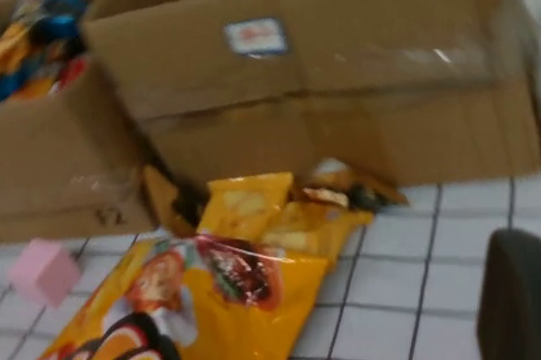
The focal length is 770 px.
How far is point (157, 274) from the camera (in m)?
0.459
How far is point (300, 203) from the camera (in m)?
0.503
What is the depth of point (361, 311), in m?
0.438
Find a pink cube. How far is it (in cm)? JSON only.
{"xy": [45, 274], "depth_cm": 57.3}
